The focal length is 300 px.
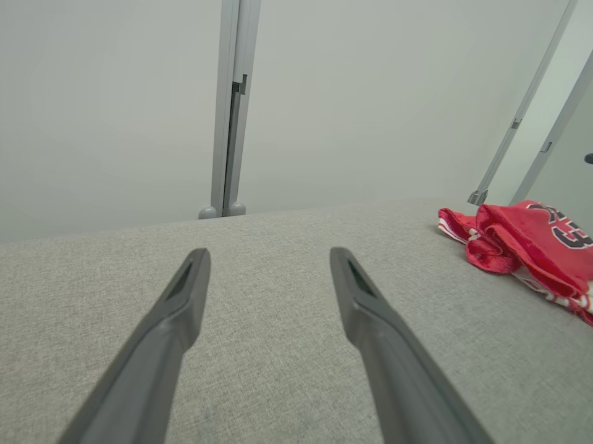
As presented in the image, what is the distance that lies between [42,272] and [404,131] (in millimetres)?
839

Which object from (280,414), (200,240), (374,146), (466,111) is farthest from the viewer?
(466,111)

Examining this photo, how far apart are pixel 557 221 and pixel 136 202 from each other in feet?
2.088

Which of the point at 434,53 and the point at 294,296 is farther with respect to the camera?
the point at 434,53

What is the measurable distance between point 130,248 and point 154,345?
231mm

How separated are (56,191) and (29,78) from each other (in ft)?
0.553

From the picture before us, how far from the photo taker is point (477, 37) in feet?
2.652

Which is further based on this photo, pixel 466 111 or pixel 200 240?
pixel 466 111

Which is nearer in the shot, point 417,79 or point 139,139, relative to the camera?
point 139,139

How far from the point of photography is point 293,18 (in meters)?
0.553

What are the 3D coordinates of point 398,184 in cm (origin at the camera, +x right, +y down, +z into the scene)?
(30.6, -11.1, 93.9)

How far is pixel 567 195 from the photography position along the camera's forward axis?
97.2 cm

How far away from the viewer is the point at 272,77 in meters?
0.584

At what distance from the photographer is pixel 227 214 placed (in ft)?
2.230

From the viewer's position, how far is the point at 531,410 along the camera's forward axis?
0.184 m

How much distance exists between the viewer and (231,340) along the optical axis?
0.609 ft

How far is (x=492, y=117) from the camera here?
1.014 m

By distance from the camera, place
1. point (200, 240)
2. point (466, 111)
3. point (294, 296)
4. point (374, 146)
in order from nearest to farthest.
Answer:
1. point (294, 296)
2. point (200, 240)
3. point (374, 146)
4. point (466, 111)

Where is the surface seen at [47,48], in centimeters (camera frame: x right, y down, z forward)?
(-33.4, -23.5, 38.1)

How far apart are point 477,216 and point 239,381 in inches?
12.55

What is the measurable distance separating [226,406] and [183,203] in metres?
0.507

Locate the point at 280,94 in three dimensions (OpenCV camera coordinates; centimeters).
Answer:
(-3.4, -25.3, 60.9)

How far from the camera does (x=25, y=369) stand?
143 mm
